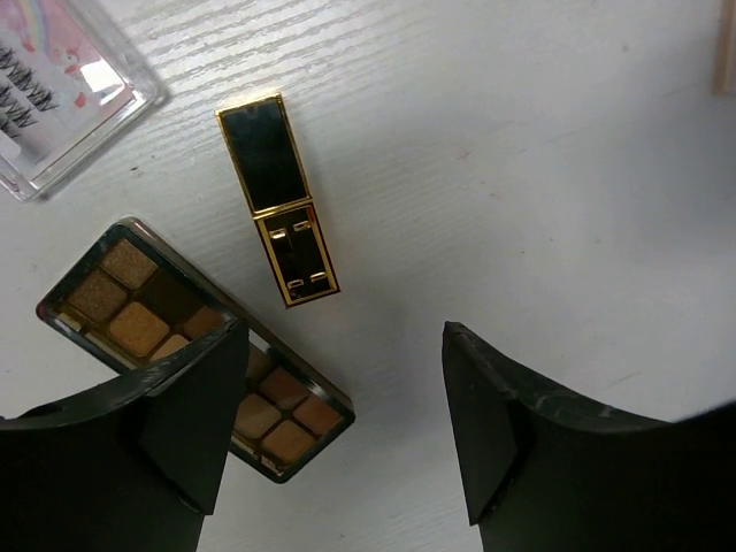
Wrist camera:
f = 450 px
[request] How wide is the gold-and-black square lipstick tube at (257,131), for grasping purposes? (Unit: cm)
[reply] That'd be about 2.1 cm.
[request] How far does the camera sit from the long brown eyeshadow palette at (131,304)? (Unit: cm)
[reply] It's roughly 17.9 cm from the lens.
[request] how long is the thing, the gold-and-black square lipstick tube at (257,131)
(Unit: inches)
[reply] I'd say 2.9 in.
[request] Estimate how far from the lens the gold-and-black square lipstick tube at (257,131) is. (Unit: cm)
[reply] About 15.1 cm.
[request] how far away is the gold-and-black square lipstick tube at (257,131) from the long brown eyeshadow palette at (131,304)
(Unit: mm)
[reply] About 87 mm.
